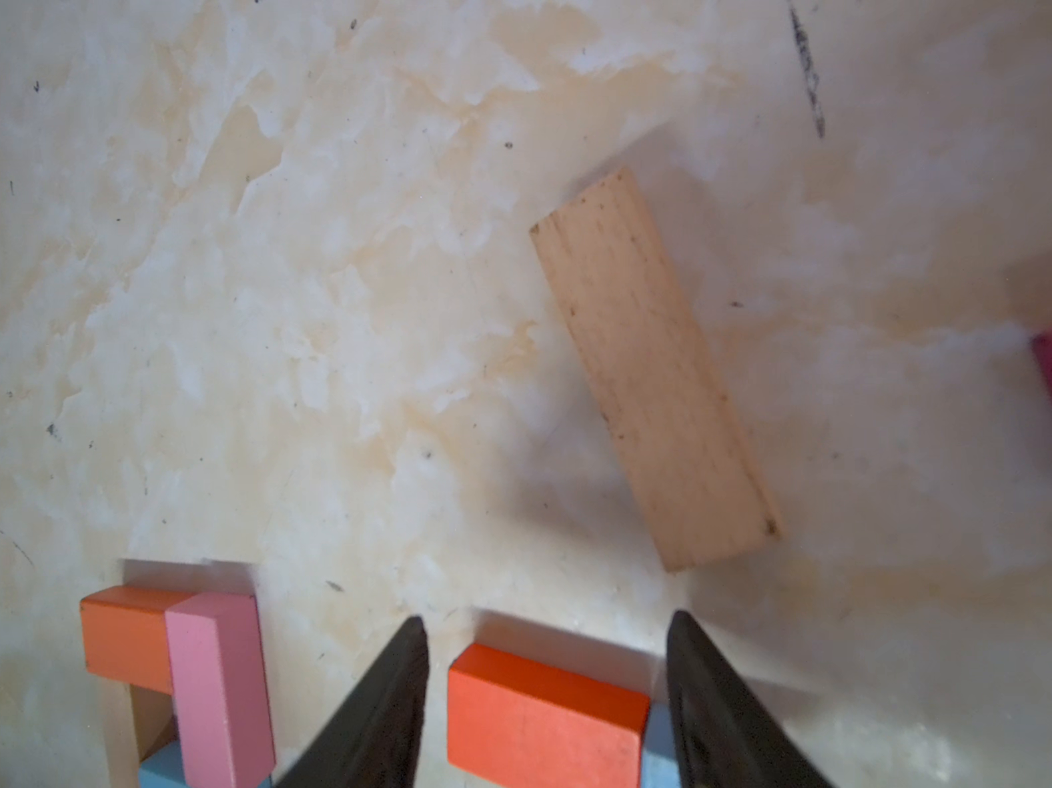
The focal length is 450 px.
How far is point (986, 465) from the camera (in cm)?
8.2
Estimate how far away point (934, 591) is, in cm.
8.6
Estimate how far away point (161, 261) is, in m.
0.174
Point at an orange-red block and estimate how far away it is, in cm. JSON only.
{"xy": [546, 713], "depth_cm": 10.6}
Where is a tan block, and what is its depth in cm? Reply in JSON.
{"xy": [650, 373], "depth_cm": 9.1}
